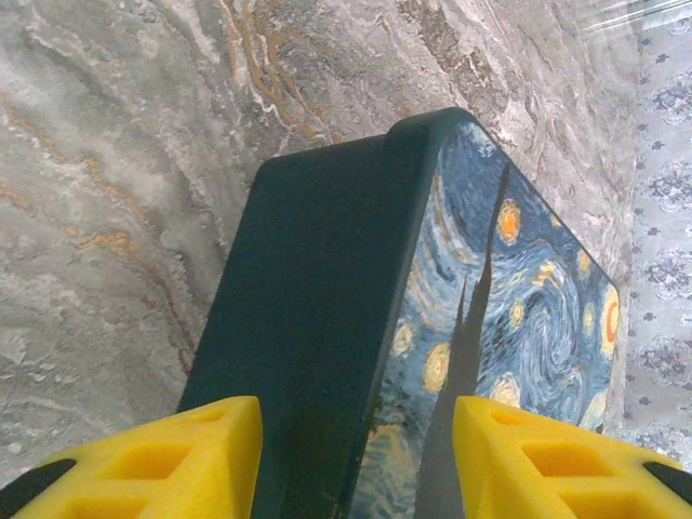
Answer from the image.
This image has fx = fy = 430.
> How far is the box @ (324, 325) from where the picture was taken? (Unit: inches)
~3.7 in
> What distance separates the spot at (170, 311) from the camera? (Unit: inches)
~5.1 in
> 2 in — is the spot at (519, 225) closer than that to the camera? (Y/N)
N
